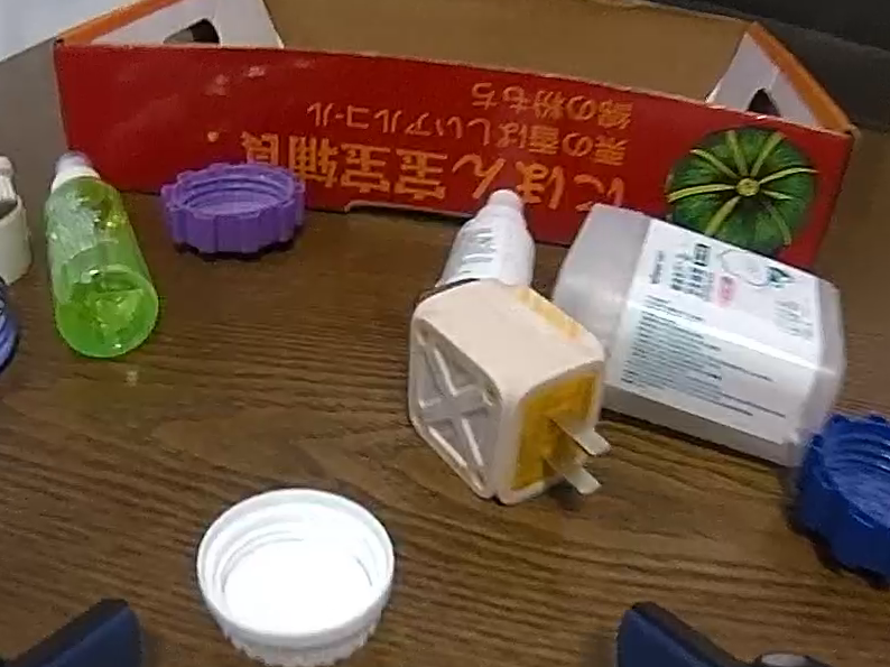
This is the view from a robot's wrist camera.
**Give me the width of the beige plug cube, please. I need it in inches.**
~2.0 inches

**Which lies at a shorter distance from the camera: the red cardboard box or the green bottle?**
the green bottle

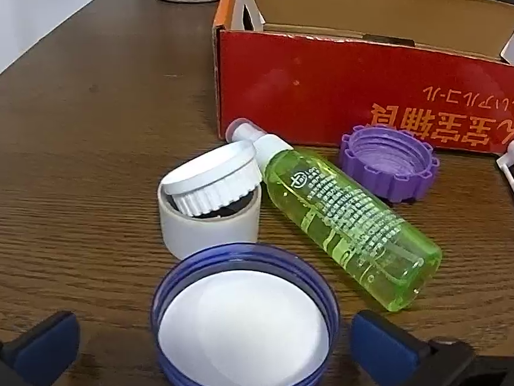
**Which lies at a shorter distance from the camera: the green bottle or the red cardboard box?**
the green bottle

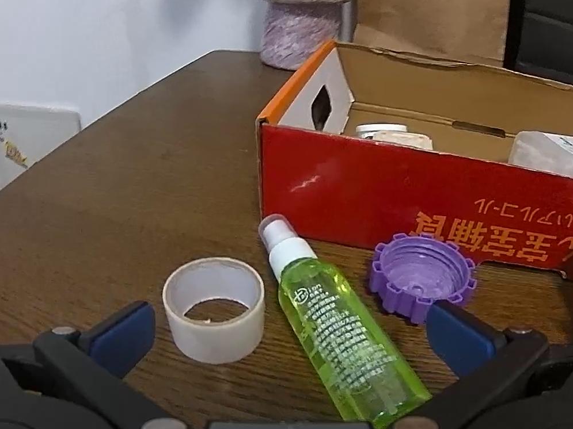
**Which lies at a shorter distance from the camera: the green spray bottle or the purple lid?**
the green spray bottle

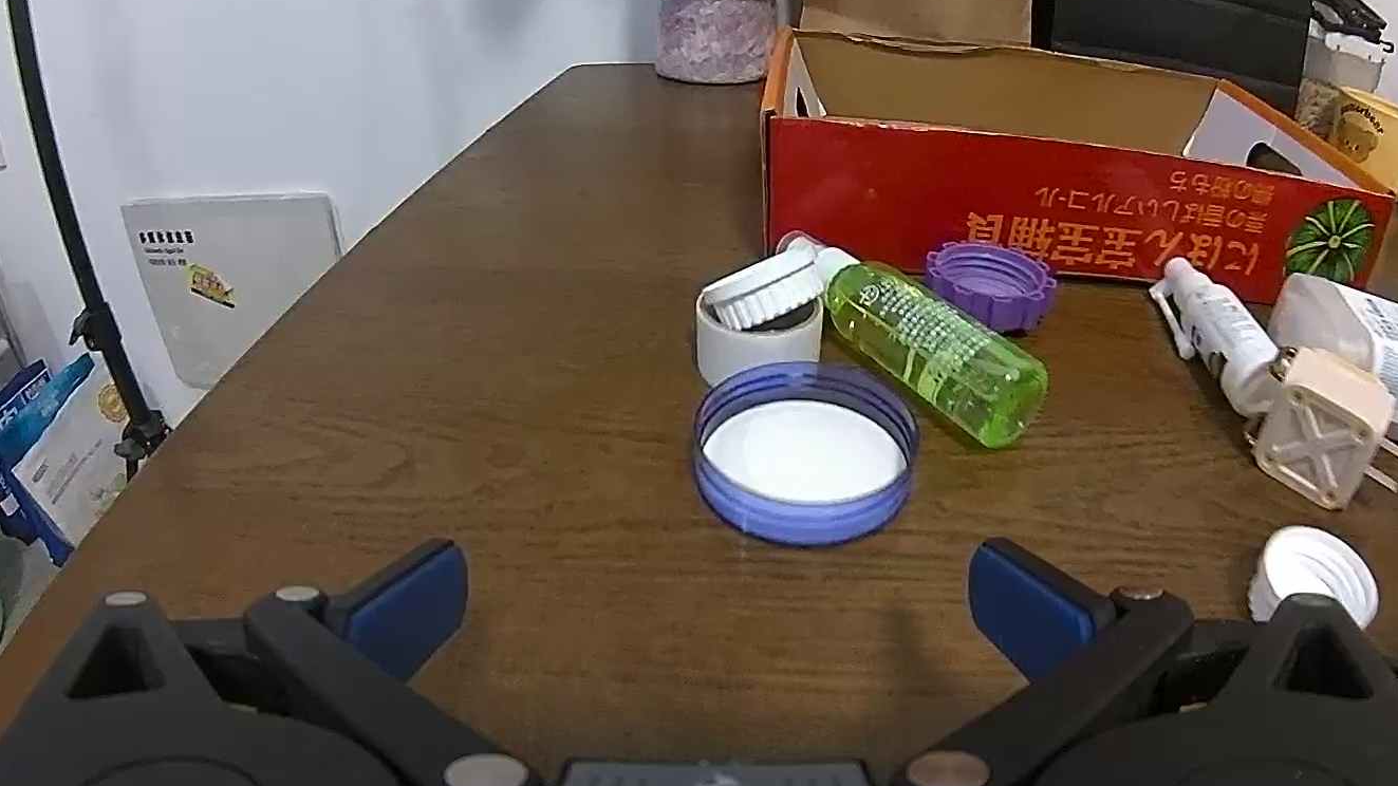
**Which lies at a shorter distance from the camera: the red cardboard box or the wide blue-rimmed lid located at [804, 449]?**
the wide blue-rimmed lid

